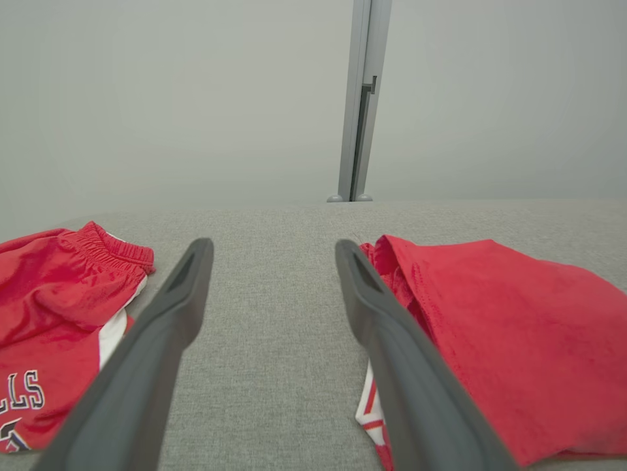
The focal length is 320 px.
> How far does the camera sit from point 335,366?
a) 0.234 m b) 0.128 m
a
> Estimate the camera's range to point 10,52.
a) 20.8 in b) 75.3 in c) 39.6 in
a
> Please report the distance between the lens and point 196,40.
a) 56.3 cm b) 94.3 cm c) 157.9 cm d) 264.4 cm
a
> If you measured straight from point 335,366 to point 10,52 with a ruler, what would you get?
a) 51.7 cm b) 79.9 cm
b
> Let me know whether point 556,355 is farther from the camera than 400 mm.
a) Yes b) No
b
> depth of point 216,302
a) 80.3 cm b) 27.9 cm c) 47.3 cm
b
